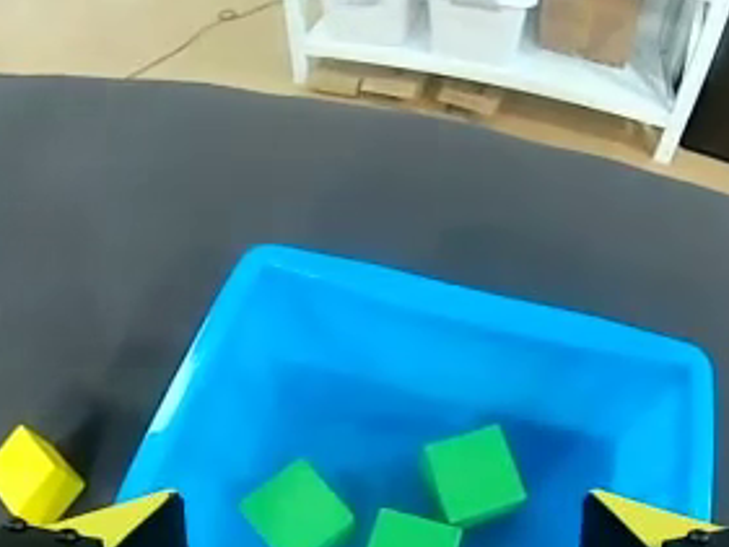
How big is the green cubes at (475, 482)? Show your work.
True size ≈ 3.3 cm
Edges: (456, 433), (490, 521)
Size in the image = √((490 - 456)² + (521 - 433)²) = 94 px
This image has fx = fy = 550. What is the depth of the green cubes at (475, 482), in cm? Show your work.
Depth = focal length × true size / size in the image = 550 × 3.3 / 94 = 19.3 cm
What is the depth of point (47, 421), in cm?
22.5
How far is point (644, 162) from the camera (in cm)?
136.5
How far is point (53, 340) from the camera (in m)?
0.25
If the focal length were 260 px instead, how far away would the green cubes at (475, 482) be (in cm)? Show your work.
Depth = focal length × true size / size in the image = 260 × 3.3 / 94 = 9.1 cm
